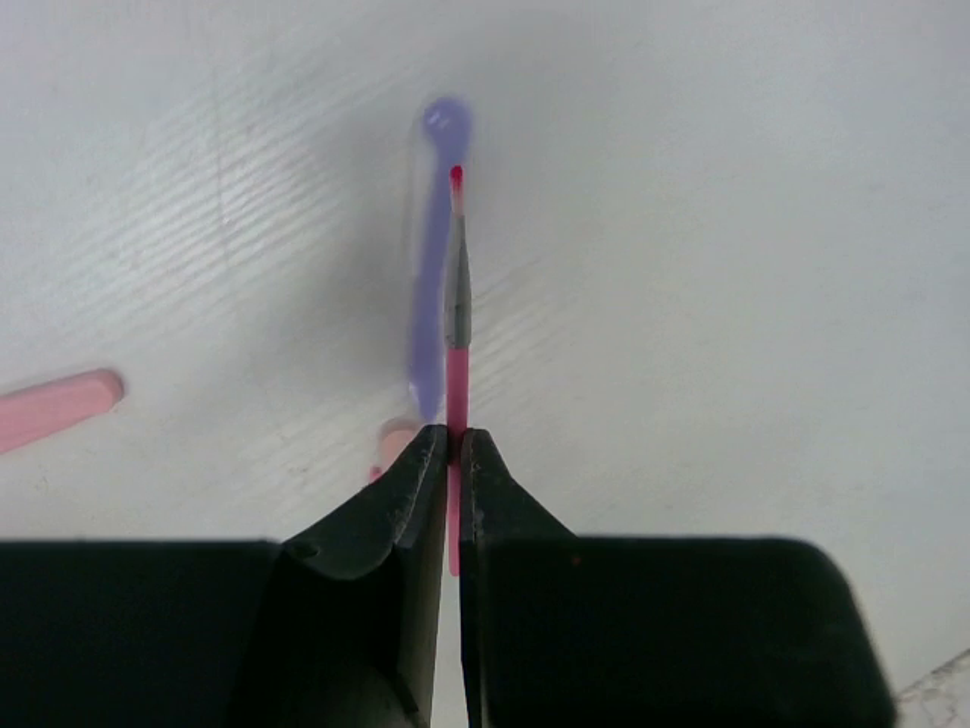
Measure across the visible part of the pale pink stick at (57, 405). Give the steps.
Physical size ≈ 1.6 cm
Endpoints: (49, 380), (66, 429)
Size in pixels = √((66 − 49)² + (429 − 380)²) = 52 px
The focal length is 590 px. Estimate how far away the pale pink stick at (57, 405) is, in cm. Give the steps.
Distance = focal length × physical size / size in pixels = 590 × 1.6 / 52 = 18.2 cm
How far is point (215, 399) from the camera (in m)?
0.192
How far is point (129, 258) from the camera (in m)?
0.174
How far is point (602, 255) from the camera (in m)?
0.203
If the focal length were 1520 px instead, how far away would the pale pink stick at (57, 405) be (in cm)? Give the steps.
Distance = focal length × physical size / size in pixels = 1520 × 1.6 / 52 = 46.8 cm
